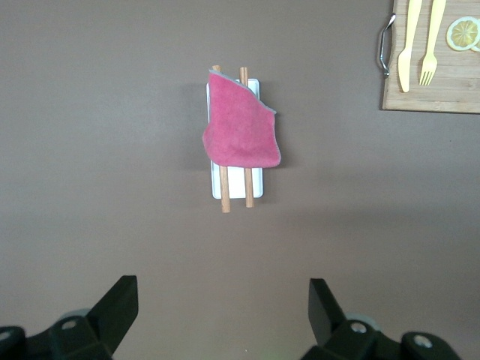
What left-right and up-down translation of the end effector aligns it with the pink cloth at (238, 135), leaving depth alone, in cm?
Right 0.4cm / up 11.3cm.
how far till the fingertips are even with the pink cloth
[cm]
33.1cm.
